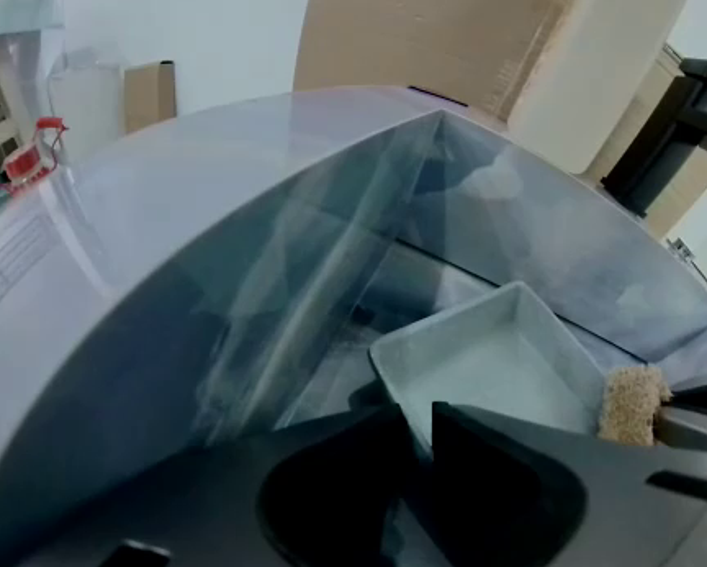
> Can the camera see the pan right now? Write 1 for yes and 0 for no.
1
